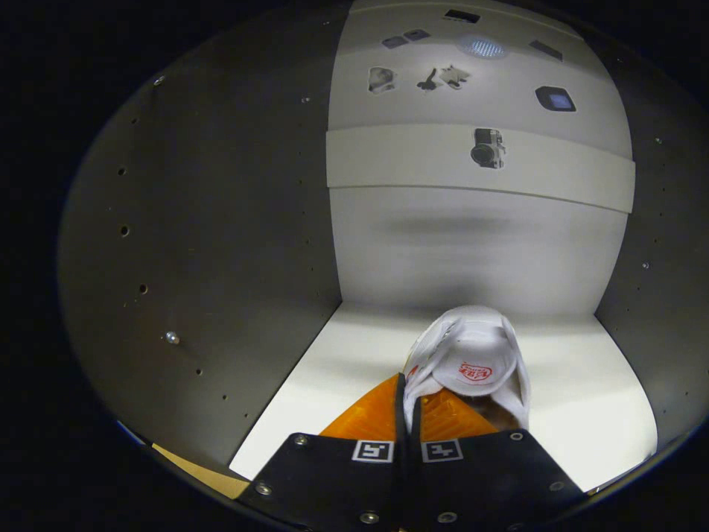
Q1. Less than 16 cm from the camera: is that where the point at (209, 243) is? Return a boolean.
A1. true

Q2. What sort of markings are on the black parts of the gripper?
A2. Black-and-white square marker tags

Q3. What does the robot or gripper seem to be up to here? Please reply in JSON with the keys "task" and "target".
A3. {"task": "grasping or placing an item inside a compartment", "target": "white item with red marks"}

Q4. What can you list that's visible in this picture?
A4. There is a gripper with orange fingers, a white fabric-like item with red marks, dark side walls, a white base, and a pale back panel with pictures of things such as a camera on it.

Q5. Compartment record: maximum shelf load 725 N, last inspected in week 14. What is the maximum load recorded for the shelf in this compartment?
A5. The shelf's maximum load is recorded as 725 N.

